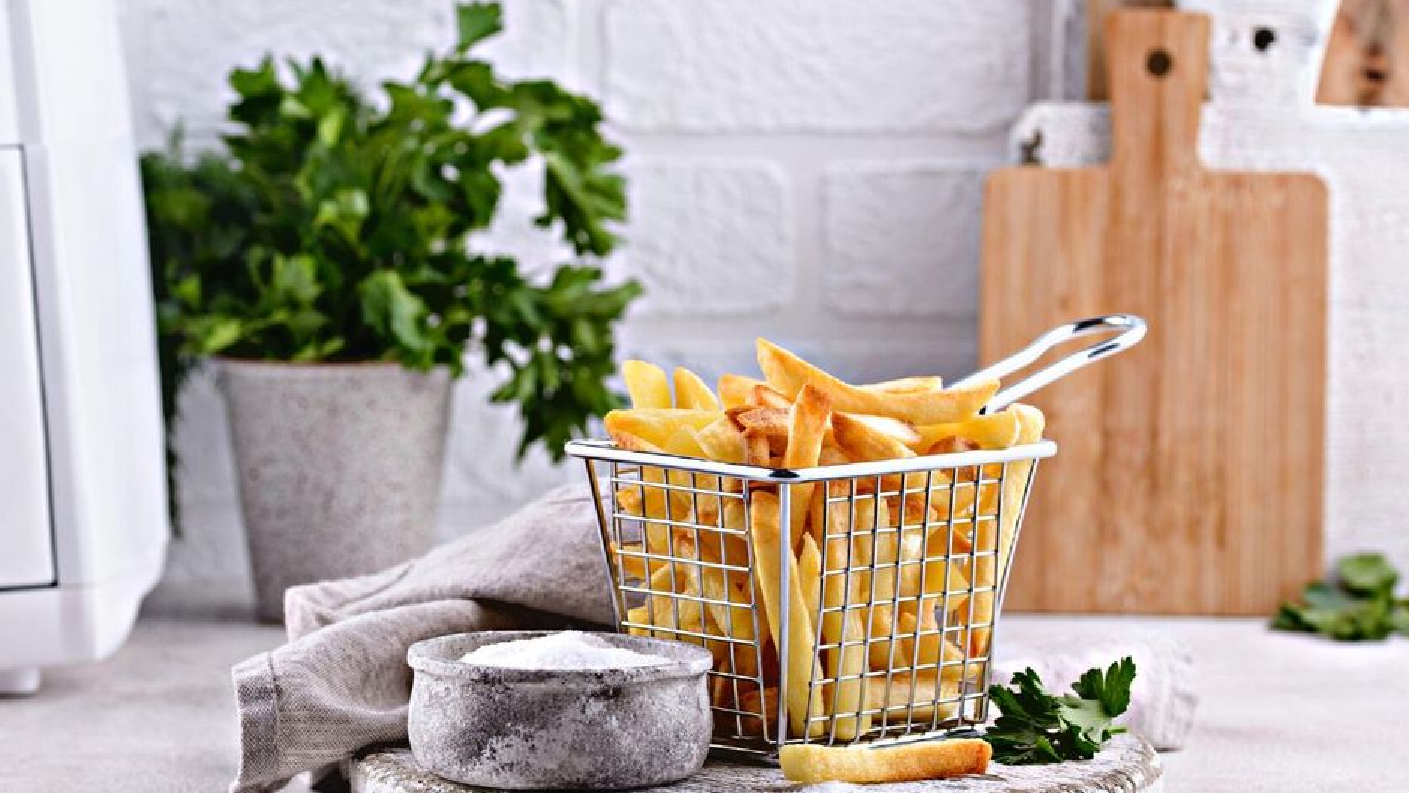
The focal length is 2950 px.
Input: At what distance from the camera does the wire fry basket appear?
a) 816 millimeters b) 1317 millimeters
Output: a)
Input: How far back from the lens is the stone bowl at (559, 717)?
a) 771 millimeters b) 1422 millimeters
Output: a)
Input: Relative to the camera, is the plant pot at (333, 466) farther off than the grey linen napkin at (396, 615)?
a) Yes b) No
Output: a)
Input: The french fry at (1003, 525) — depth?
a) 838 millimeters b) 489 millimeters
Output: a)
